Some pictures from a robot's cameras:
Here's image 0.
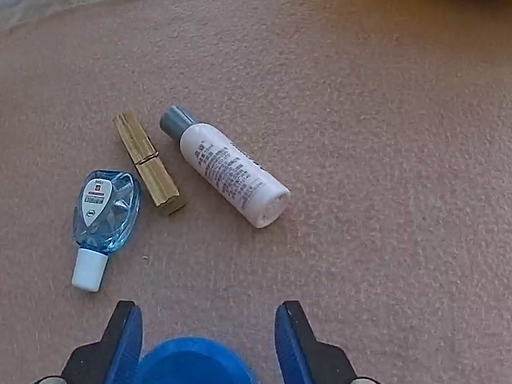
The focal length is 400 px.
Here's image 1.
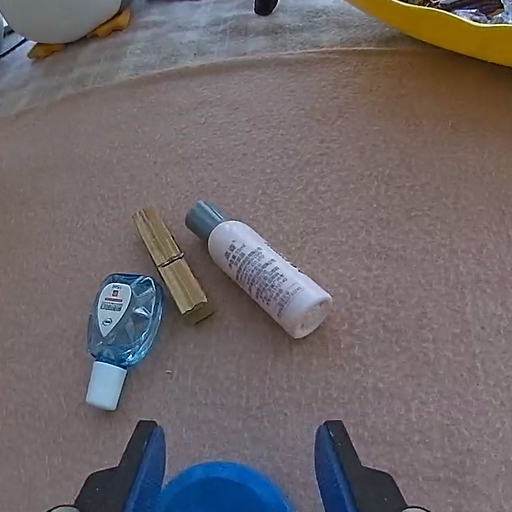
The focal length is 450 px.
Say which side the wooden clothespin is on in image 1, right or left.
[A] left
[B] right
[A] left
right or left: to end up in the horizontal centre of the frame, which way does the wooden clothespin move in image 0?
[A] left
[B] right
[B] right
